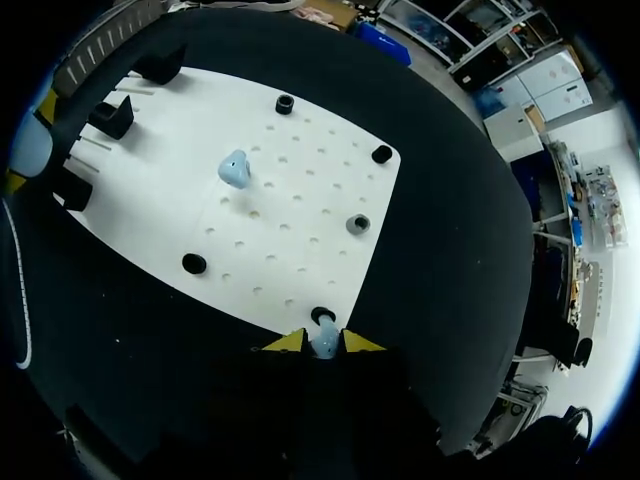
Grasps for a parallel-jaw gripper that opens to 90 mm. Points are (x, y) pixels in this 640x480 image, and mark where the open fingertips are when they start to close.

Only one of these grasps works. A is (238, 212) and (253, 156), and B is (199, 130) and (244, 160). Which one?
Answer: A

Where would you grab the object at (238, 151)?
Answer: [[206, 193], [268, 177]]

